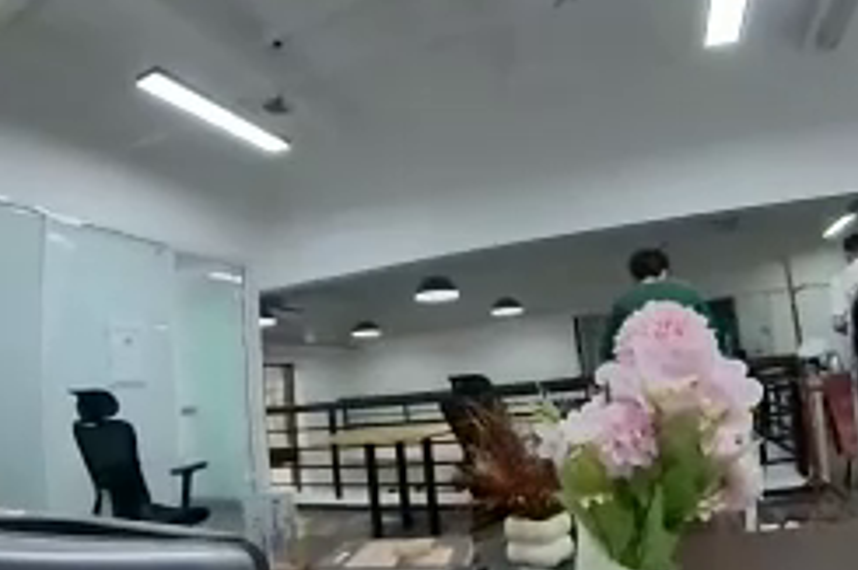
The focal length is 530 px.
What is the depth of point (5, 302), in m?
2.571
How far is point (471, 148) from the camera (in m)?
4.341
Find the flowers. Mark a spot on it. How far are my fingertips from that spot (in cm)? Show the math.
Where the fingertips would meet: pixel (455, 548), depth ≈ 10.7 cm
Flowers: pixel (653, 396), depth ≈ 27.5 cm
Forward = object depth - fingertip depth = 27.5 - 10.7 = 16.8 cm
Right of the fingertips ≈ 9.6 cm
Down from the fingertips ≈ -0.1 cm
Distance = sqrt(forward^2 + right^2 + down^2) = sqrt(16.8^2 + 9.6^2 + (-0.1)^2) = 19.3 cm
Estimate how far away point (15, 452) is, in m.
2.464
